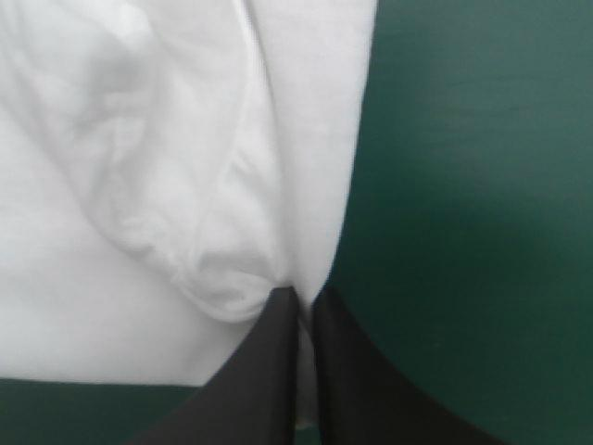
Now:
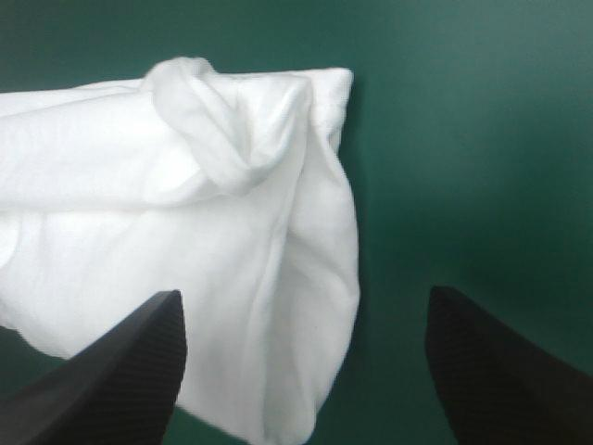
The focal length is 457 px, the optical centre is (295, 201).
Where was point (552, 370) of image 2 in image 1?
on the gripper
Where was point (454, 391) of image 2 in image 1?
on the gripper
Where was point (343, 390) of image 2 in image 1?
out of view
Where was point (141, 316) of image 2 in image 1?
on the gripper
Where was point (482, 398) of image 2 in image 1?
on the gripper
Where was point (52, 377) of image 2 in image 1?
on the gripper
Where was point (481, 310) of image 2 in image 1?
on the gripper
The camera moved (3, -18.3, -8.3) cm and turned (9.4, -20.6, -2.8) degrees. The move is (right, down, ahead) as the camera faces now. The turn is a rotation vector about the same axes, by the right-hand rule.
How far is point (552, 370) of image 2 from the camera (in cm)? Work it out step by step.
Same point in image 1: it moves with the camera, so can't triangulate
Estimated depth ≈ 7.9 cm
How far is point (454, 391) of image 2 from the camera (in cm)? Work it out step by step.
Same point in image 1: it moves with the camera, so can't triangulate
Estimated depth ≈ 10.3 cm
